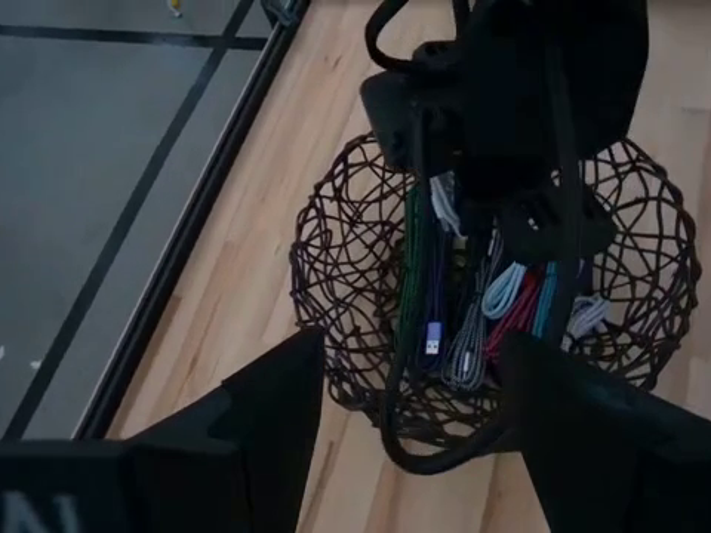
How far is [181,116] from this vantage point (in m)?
2.006

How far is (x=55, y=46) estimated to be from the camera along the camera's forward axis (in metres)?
2.450

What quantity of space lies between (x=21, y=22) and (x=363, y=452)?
3175 mm

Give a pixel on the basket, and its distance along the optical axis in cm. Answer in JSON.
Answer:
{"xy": [342, 253], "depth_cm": 51.2}

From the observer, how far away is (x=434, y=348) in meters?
0.427

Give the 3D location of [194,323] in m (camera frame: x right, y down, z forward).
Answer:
(-0.179, 0.064, 0.544)

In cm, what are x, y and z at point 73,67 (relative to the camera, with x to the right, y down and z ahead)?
(-134.9, -95.4, 234.5)

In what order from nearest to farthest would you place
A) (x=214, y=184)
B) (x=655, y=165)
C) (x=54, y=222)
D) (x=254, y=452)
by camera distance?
(x=254, y=452)
(x=655, y=165)
(x=214, y=184)
(x=54, y=222)

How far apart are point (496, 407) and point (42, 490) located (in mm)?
418

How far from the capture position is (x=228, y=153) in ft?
2.055

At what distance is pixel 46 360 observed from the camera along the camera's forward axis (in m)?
1.682

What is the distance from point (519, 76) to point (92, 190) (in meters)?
2.135

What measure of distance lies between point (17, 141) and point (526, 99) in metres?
2.653

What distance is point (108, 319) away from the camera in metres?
1.682

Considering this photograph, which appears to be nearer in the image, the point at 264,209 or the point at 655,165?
the point at 655,165

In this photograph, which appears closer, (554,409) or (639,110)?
(554,409)

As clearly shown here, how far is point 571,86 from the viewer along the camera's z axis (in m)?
0.162

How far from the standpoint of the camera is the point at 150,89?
212.8 centimetres
